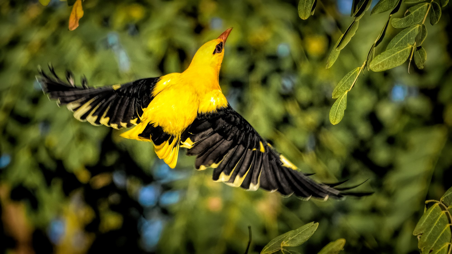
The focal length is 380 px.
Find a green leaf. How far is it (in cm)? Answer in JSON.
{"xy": [290, 238], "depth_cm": 38.5}
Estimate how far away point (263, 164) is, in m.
0.443
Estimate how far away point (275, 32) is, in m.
0.533
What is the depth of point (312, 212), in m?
0.517
